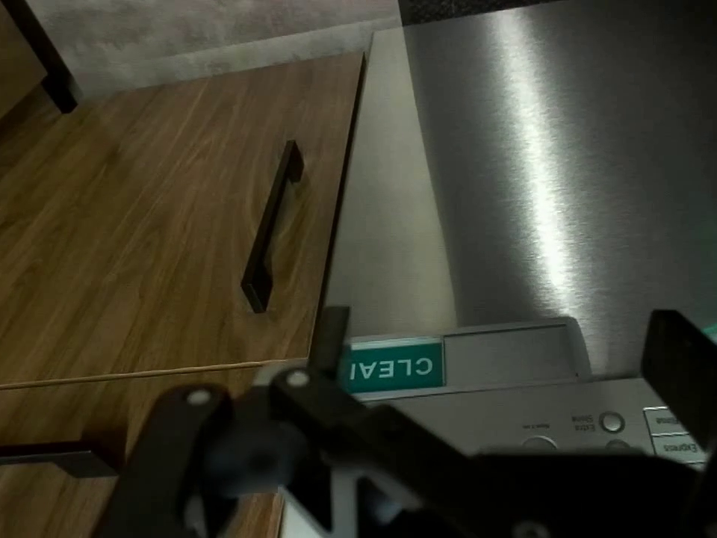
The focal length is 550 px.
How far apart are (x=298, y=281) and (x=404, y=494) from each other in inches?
16.17

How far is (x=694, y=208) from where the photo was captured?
409mm

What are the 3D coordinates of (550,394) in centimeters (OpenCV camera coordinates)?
(11.3, 7.4, 31.6)

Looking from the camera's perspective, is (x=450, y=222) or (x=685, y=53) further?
(x=685, y=53)

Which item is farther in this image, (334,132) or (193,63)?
(193,63)

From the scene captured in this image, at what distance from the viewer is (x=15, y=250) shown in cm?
62.5

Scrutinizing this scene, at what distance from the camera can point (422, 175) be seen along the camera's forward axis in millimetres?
524

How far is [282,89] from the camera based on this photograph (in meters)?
0.791

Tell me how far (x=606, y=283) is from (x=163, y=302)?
0.371 meters

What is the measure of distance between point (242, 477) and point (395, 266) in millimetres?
331

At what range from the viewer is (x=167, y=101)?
33.43 inches

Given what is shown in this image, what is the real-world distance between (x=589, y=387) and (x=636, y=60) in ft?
1.493

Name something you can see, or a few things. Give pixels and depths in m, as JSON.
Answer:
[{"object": "wood-grained cabinet", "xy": [136, 225], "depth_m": 0.610}, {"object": "control strip", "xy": [480, 418], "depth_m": 0.317}, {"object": "black handle", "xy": [265, 229], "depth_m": 0.493}, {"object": "green sign", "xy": [395, 368], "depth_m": 0.359}, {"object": "round button", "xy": [612, 422], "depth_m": 0.295}]

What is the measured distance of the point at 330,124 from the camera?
680 mm

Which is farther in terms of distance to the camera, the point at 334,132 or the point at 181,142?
the point at 181,142

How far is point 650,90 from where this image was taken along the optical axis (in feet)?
1.789

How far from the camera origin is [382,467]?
8.3 centimetres

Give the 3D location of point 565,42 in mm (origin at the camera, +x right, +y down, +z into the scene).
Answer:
(258, -283, 669)
